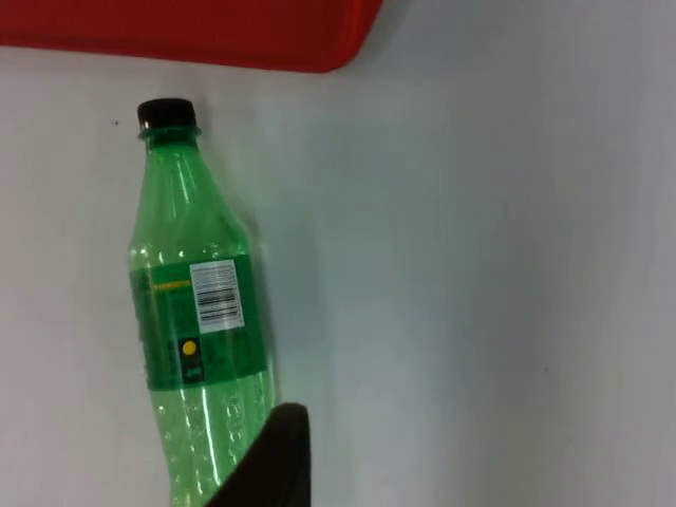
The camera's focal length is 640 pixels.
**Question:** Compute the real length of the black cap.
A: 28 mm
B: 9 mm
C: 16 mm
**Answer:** A: 28 mm

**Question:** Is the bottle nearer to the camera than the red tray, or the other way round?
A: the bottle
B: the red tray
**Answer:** A: the bottle

